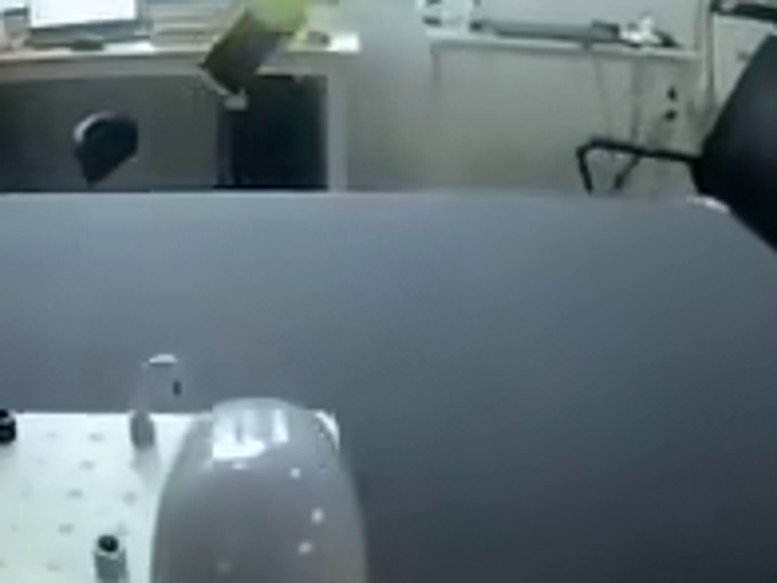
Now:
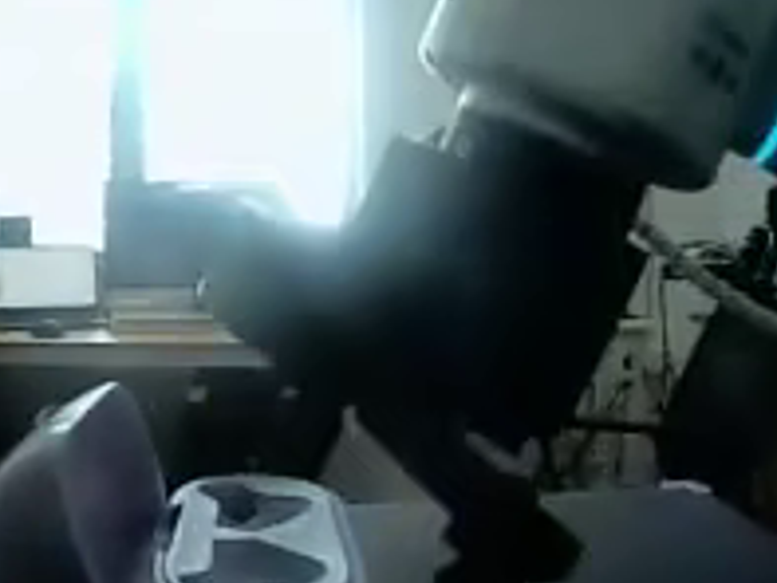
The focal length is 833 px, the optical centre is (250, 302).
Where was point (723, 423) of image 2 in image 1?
[761, 163]
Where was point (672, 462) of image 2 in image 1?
[704, 189]
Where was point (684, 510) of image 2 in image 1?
[706, 233]
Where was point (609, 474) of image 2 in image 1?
[647, 195]
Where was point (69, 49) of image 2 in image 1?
out of view
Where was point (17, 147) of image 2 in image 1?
out of view
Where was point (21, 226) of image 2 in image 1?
out of view
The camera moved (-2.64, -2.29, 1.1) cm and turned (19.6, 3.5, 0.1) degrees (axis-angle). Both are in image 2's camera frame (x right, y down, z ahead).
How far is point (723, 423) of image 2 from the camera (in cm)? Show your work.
Match in image 1: (761, 163)
Lens distortion: too large to triangulate
Estimated depth ≈ 130.9 cm
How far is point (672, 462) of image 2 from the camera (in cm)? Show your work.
Match in image 1: (704, 189)
Lens distortion: too large to triangulate
Estimated depth ≈ 145.6 cm
